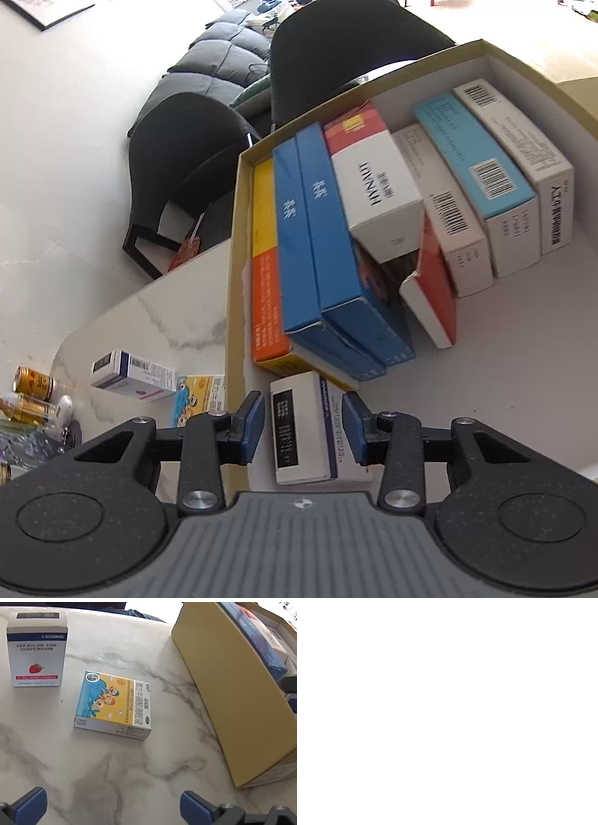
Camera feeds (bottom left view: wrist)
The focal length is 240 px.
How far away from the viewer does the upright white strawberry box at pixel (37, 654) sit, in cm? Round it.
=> 22 cm.
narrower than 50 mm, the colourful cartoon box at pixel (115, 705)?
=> No.
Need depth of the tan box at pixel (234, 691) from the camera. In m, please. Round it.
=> 0.25 m.
